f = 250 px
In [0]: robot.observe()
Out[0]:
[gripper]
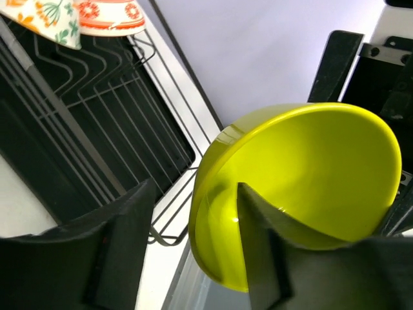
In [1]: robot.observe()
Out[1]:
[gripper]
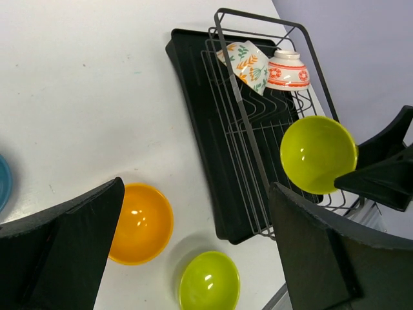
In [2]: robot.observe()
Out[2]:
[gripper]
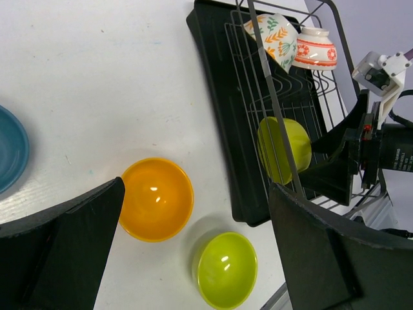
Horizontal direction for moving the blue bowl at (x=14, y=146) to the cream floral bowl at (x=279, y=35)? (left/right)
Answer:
right
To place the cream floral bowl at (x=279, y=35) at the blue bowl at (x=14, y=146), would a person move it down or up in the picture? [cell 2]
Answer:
down
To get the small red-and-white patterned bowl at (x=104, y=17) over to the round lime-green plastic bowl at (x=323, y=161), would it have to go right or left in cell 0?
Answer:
right
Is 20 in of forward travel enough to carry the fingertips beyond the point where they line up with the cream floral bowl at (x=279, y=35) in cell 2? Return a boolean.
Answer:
true
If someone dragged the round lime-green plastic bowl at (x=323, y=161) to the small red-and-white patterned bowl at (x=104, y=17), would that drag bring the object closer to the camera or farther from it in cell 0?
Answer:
farther
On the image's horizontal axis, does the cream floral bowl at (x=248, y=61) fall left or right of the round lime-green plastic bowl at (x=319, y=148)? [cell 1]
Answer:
left
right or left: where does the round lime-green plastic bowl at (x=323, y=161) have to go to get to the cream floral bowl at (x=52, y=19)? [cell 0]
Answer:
left
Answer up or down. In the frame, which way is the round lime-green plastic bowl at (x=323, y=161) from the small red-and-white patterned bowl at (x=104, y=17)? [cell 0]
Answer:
down
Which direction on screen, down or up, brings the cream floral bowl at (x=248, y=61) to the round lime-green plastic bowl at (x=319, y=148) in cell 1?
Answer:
down
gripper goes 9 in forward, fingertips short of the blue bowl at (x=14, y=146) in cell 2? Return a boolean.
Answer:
false
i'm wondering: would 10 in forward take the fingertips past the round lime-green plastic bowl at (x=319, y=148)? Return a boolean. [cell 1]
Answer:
true
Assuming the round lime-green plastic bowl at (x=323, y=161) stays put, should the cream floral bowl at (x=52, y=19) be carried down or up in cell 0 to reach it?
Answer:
down
